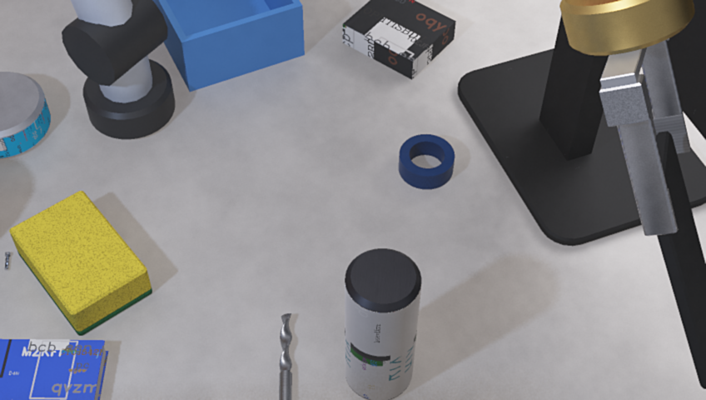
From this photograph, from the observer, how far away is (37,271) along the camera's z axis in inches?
33.26

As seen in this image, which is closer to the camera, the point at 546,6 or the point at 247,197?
the point at 247,197

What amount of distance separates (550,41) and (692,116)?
29.8 cm

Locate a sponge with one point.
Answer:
(82, 262)

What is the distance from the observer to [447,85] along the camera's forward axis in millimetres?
1021

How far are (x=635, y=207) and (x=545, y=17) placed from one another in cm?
26.1

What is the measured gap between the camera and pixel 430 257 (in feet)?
2.929

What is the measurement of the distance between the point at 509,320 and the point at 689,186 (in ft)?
0.715

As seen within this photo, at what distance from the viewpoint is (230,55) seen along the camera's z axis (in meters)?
1.002

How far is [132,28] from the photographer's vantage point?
2.953 ft

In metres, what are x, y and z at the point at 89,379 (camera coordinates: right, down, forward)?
(-0.201, 0.137, 0.799)

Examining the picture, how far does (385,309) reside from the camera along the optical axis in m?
0.705

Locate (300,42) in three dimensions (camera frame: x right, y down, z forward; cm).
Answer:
(-5.2, -15.4, 103.1)

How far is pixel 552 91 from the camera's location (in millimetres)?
937

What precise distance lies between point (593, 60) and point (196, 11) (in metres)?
0.432

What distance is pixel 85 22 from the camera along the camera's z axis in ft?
2.915

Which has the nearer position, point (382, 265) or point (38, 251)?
point (382, 265)

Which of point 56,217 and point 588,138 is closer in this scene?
point 56,217
